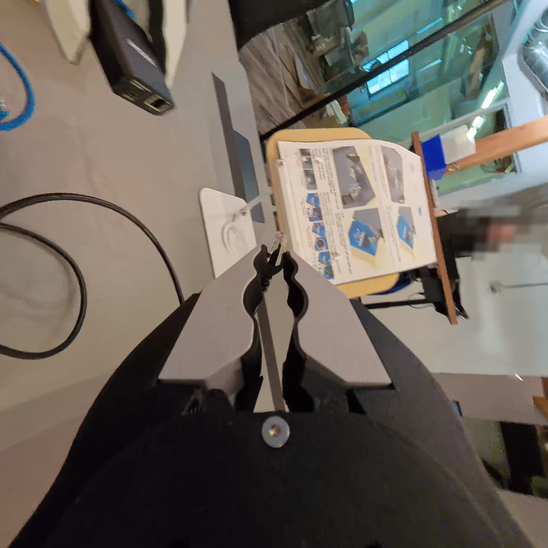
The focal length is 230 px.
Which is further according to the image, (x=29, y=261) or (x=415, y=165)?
(x=415, y=165)

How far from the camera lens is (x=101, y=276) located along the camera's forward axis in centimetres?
30.1

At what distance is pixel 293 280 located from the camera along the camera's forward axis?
10.5 centimetres

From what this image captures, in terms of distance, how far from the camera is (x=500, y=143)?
6.559ft

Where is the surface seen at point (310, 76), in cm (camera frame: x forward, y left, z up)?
(426.8, -68.1, 366.9)

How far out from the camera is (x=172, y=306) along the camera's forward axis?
38.1cm

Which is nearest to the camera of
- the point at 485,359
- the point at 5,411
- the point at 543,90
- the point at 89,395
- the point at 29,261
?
the point at 5,411

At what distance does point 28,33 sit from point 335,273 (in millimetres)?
535

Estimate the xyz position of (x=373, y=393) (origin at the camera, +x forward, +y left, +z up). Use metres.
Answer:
(0.061, -0.027, -0.032)

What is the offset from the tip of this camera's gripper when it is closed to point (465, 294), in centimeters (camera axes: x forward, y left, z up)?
(358.3, -310.4, -34.2)

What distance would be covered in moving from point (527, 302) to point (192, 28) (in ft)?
16.28

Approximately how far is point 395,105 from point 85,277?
6119 mm

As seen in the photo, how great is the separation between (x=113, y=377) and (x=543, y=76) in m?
4.28

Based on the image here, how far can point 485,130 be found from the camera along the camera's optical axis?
11.460ft

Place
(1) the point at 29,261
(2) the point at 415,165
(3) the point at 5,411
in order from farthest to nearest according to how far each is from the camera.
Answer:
(2) the point at 415,165
(1) the point at 29,261
(3) the point at 5,411

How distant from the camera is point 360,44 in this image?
4708mm

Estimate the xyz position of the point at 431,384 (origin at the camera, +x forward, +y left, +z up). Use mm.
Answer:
(64, -44, -30)

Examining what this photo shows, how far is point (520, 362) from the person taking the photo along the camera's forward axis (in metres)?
3.48

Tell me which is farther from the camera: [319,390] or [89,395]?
[89,395]

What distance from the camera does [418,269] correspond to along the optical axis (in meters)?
1.57

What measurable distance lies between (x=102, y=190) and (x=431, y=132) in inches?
170.41

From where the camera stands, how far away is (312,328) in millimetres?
80

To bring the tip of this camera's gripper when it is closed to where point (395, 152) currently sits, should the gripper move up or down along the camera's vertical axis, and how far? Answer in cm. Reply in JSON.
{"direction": "up", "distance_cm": 25.8}

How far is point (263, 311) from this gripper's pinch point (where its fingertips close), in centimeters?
45.6

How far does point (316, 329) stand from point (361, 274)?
1.339ft

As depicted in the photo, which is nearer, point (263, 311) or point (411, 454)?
point (411, 454)

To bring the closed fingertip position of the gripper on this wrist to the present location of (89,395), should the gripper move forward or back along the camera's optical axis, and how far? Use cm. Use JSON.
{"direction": "forward", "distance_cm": 11.7}
